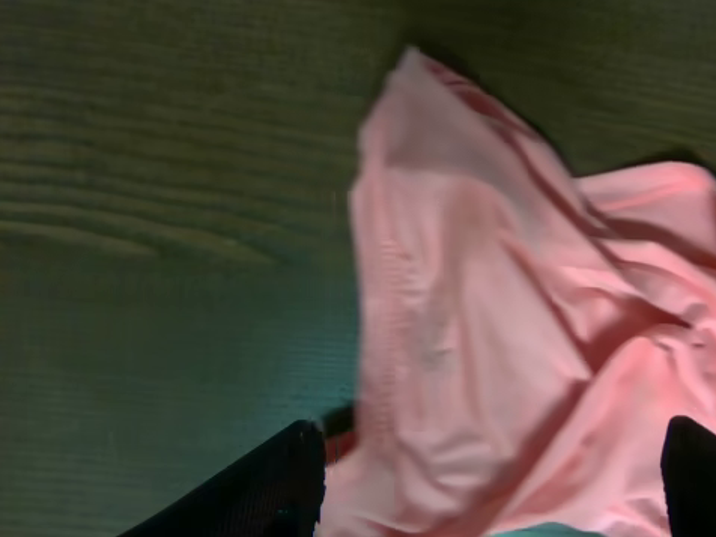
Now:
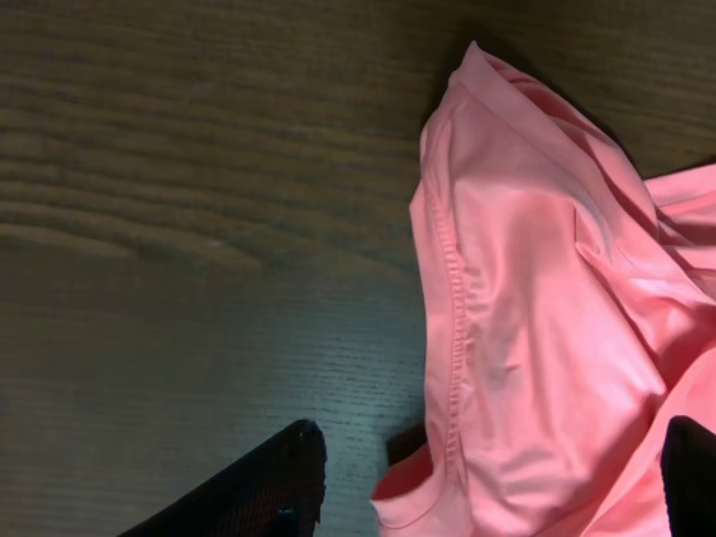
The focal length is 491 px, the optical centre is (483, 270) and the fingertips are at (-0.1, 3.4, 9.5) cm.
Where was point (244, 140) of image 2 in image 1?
[259, 147]
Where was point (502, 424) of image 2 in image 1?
[433, 406]
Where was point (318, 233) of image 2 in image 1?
[325, 233]
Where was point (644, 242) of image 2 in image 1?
[571, 234]
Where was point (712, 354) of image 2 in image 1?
[638, 344]
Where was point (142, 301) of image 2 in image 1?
[161, 296]
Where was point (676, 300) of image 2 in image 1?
[604, 290]
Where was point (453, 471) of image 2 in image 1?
[382, 448]
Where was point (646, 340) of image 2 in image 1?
[573, 328]
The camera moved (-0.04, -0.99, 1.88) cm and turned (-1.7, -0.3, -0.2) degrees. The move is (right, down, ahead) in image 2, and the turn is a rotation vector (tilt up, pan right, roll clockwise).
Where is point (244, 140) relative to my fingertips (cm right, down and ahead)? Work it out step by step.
In image 1: (259, 147)
Lens distortion: small
With the camera's turn undone = (259, 147) rotated by (1.7, 0.3, 0.2) degrees = (261, 131)
Parallax in x = 261 − 244 = 17 px
Pixels from centre = 261 − 483 = -222 px
Depth = (focal length × move right − pixels from centre × move ahead) / parallax = (491 × (-0.04) − (-222) × 1.88) / 17 = (-19.64 − (-417.36)) / 17 = 397.72 / 17 = 23.4 cm
Right of the camera ≈ -11.5 cm
Down from the camera ≈ -6.3 cm
Offset = (right, down, depth) − fingertips = (-11.5, -6.3, 23.4) − (-0.1, 3.4, 9.5) = (-11.4, -9.7, 13.9) cm
Between the fingers? no
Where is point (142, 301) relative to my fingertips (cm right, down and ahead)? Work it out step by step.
In image 1: (161, 296)
Lens distortion: small, but there's too little parallax to triangulate reliably
Depth by eye ≈ 24.4 cm
Right of the camera ≈ -17.2 cm
Down from the camera ≈ 1.6 cm
Offset = (right, down, depth) − fingertips = (-17.2, 1.6, 24.4) − (-0.1, 3.4, 9.5) = (-17.1, -1.8, 14.9) cm
Between the fingers? no
